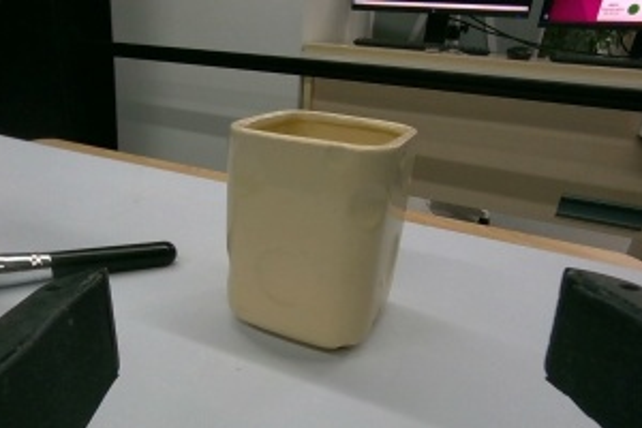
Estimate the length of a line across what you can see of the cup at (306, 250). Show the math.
Actual size ≈ 13.1 cm
Opposite edges: (294, 340), (326, 111)
Apparent size = √((326 − 294)² + (340 − 111)²) = 231 px
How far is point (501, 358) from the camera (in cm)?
24.8
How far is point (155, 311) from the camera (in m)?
0.270
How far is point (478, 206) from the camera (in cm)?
139.8
